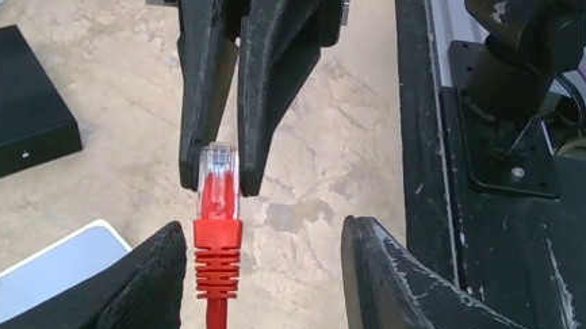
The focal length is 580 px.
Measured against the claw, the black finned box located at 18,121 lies left.
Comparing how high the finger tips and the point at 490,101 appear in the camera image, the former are lower.
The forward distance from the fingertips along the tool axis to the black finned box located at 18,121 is 0.19 m.
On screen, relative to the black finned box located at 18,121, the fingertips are lower.
